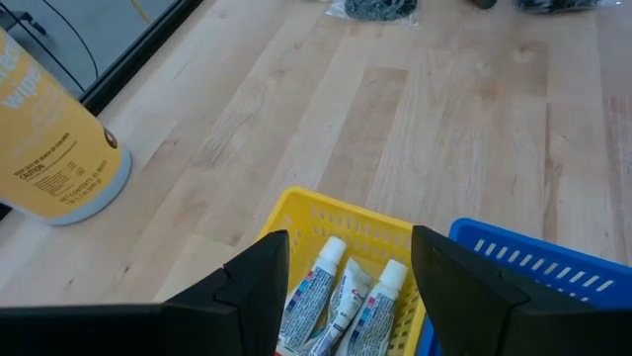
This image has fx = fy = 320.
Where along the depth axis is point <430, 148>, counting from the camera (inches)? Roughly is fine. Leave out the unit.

12

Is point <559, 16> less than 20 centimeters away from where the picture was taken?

No

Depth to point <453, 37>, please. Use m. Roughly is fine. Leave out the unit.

0.39

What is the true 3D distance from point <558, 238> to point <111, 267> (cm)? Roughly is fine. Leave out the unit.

37

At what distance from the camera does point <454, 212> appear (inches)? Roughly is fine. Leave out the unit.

11

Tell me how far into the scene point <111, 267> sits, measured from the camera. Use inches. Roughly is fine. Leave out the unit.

11

